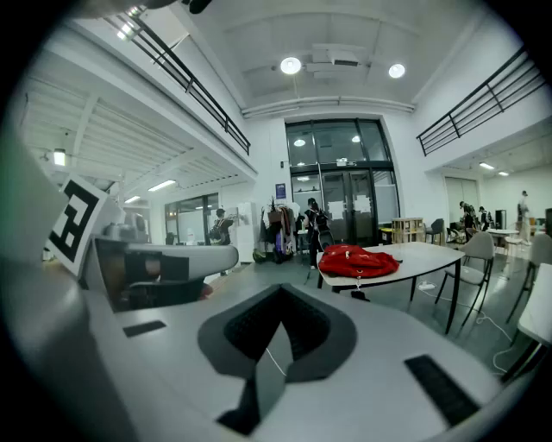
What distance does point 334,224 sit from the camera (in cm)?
376.7

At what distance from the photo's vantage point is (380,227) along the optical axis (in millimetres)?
3522

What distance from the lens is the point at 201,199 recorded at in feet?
14.416

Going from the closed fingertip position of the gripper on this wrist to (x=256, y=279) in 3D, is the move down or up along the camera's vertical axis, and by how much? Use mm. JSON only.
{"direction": "down", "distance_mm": 1095}

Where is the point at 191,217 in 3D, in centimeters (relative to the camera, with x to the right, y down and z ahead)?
(-353.3, -12.7, 449.8)

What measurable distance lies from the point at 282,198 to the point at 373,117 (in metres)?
4.384

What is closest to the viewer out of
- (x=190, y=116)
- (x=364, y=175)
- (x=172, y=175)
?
(x=190, y=116)

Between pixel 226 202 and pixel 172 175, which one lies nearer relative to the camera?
pixel 172 175

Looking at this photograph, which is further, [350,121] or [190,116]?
[350,121]

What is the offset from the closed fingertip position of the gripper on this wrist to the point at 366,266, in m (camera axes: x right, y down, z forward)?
(0.487, 0.205, 0.527)

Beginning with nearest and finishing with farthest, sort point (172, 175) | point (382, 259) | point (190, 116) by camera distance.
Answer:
point (382, 259), point (190, 116), point (172, 175)

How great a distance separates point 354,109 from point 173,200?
25.198ft

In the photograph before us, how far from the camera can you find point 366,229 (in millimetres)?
3583

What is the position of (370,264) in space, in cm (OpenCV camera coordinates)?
(50.3, 25.0, 63.3)

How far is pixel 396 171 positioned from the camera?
3210 millimetres

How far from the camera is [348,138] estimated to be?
11.993 feet

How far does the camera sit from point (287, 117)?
3626 mm

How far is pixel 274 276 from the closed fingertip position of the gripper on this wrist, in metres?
2.548

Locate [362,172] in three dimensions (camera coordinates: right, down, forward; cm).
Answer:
(255.4, -151.5, 357.6)

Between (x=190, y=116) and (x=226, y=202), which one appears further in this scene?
(x=226, y=202)

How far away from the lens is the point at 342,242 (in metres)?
3.739

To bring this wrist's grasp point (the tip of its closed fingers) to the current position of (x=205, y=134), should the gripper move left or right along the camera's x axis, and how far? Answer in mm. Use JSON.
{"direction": "left", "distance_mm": 1182}

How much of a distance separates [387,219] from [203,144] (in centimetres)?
505.5

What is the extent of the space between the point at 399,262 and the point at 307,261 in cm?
247.1

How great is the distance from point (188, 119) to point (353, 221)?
440.5cm

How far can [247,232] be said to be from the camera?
3.403 m

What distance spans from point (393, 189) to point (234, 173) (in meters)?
4.875
